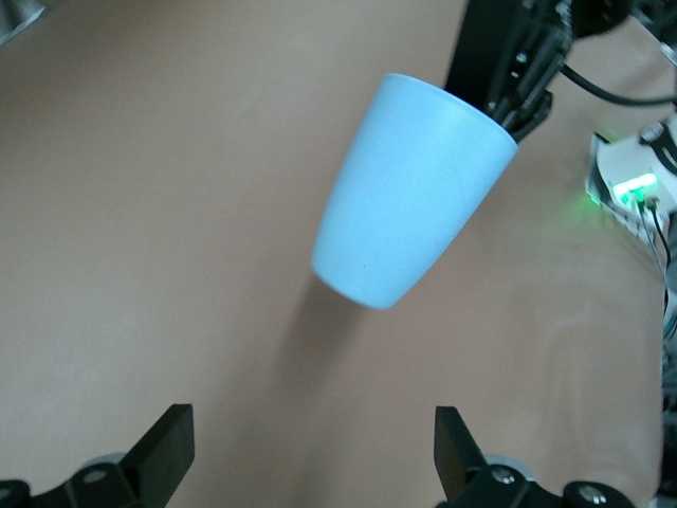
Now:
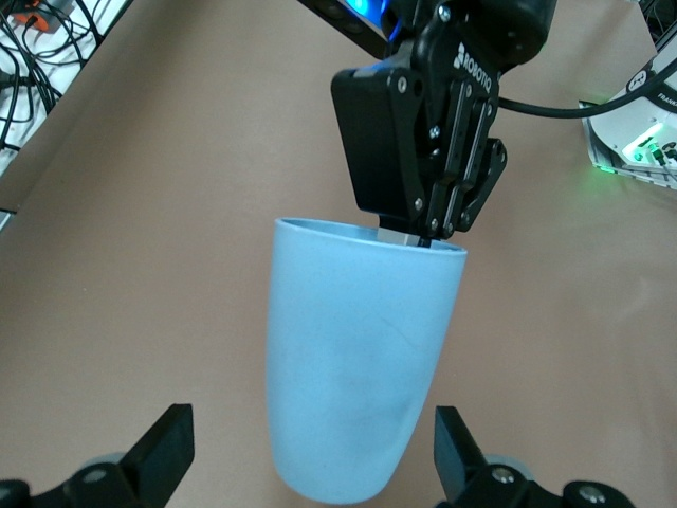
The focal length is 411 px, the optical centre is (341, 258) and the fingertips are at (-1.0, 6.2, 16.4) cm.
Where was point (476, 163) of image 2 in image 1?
[533, 102]
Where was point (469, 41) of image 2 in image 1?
out of view
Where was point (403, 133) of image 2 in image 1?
[509, 40]
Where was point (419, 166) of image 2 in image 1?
[503, 76]
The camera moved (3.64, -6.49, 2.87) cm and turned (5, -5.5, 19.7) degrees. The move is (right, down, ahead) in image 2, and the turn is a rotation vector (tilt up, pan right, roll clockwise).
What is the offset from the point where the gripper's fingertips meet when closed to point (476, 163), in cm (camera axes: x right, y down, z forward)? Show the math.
Match in image 1: (533, 102)
Lens distortion: small
With the camera's turn undone = (533, 102) rotated by (-5, 5.5, -19.7) degrees = (515, 74)
Parallax in y = 74 - 163 = -89 px
Pixels from centre = 74 - 258 = -184 px
Depth = (focal length · move down - pixels from centre · move ahead) / parallax = (411 · (-6.49) - (-184) · 2.87) / (-89) = (-2667.39 - (-528.08)) / (-89) = -2139.31 / (-89) = 24.0 cm
Right of the camera = (x - centre x) · depth / focal length = (476 - 341) · 24.0 / 411 = 7.9 cm
Down from the camera = (y - centre y) · depth / focal length = (163 - 258) · 24.0 / 411 = -5.5 cm
From the fingertips = (right, down, depth) - fingertips = (7.9, -5.5, 24.0) - (-1.0, 6.2, 16.4) = (8.9, -11.7, 7.6) cm
Would closing now pinch that exact spot? no
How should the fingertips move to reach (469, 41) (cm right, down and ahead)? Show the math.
Match in image 1: out of view, so can't triangulate
Depth by eye ≈ 21.0 cm
Right of the camera = (x - centre x) · depth / focal length = (469 - 341) · 21.0 / 411 = 6.5 cm
Down from the camera = (y - centre y) · depth / focal length = (41 - 258) · 21.0 / 411 = -11.1 cm
From the fingertips = (right, down, depth) - fingertips = (6.5, -11.1, 21.0) - (-1.0, 6.2, 16.4) = (7.5, -17.3, 4.6) cm
Would closing now pinch that exact spot? no
